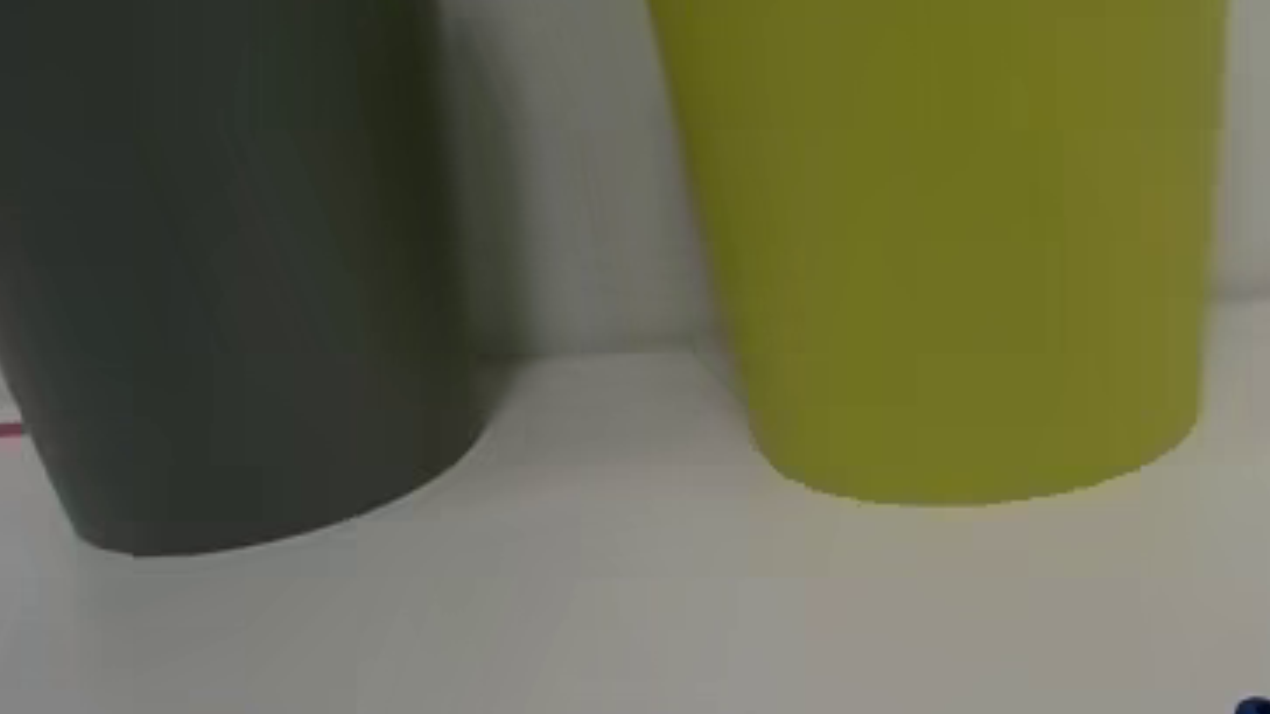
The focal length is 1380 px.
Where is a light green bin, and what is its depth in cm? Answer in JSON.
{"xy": [942, 113], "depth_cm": 38.0}
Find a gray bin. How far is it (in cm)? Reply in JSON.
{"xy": [204, 183], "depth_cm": 42.5}
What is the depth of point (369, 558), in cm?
44.9
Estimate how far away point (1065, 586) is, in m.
0.37
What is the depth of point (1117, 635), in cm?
34.7
